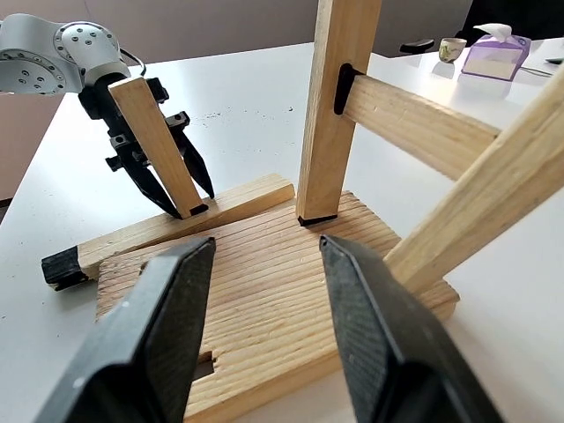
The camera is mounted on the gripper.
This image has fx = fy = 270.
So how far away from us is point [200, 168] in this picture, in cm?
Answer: 28.4 cm.
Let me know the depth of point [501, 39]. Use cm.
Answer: 51.4 cm.
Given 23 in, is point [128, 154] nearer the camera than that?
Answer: Yes.
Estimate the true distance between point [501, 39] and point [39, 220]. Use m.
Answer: 0.820 m.
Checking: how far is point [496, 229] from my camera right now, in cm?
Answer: 10.9 cm.
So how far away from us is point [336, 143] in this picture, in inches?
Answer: 7.8 in.
